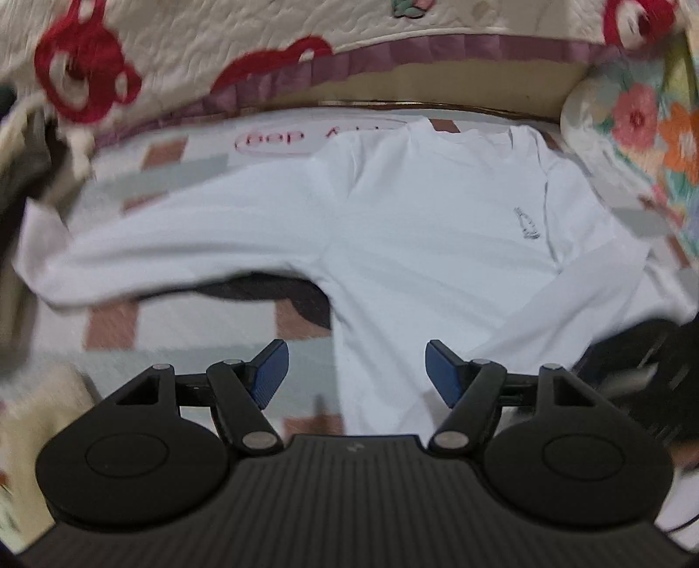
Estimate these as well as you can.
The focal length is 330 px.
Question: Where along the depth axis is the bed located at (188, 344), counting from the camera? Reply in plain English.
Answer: Around 9.6 inches.

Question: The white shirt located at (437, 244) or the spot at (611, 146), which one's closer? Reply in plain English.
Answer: The white shirt located at (437, 244) is closer to the camera.

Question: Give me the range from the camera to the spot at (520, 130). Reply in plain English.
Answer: I'd say 17.7 inches.

